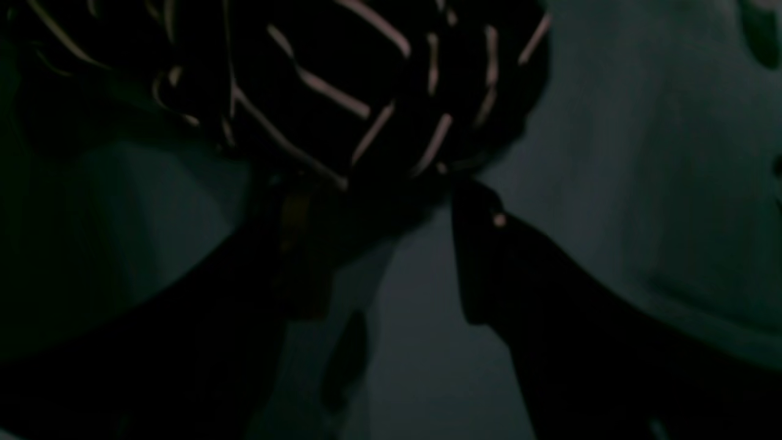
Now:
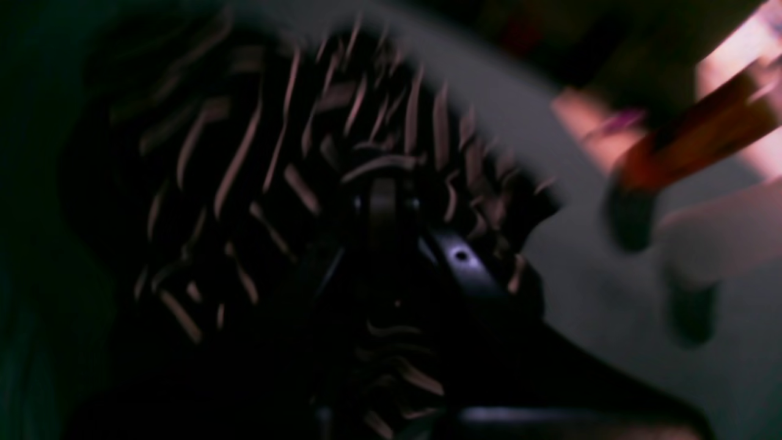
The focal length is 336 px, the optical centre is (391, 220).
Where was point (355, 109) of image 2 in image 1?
out of view
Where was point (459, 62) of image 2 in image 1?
out of view
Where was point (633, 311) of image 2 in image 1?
[695, 36]
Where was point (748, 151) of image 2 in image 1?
out of view
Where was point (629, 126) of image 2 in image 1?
out of view
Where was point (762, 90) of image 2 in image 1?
out of view
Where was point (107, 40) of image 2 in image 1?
out of view
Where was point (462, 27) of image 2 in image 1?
out of view
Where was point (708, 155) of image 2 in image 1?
out of view
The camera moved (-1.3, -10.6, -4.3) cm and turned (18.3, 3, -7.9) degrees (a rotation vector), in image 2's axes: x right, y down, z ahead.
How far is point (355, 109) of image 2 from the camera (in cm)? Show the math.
Same point in image 1: out of view, so can't triangulate
Estimated depth ≈ 29.5 cm
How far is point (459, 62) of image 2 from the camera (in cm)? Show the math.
Same point in image 1: out of view, so can't triangulate
Estimated depth ≈ 36.3 cm
